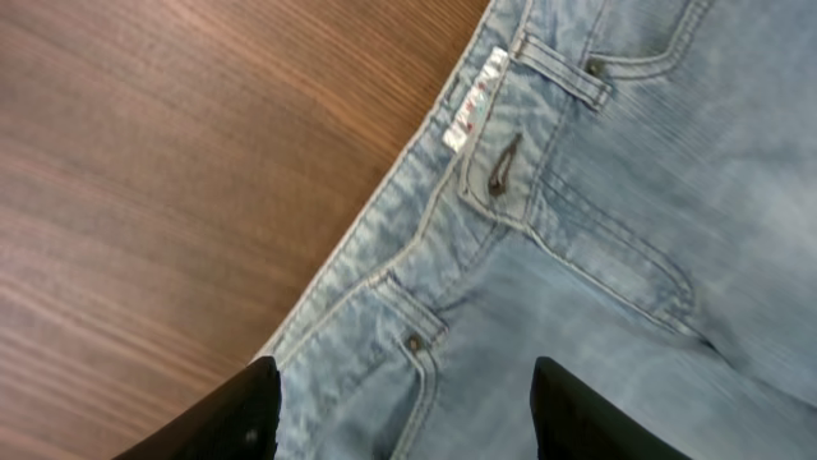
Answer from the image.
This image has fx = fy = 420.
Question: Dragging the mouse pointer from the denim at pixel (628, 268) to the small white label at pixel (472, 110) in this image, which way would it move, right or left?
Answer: left

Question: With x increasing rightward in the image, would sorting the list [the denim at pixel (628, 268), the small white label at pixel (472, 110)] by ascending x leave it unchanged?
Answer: no

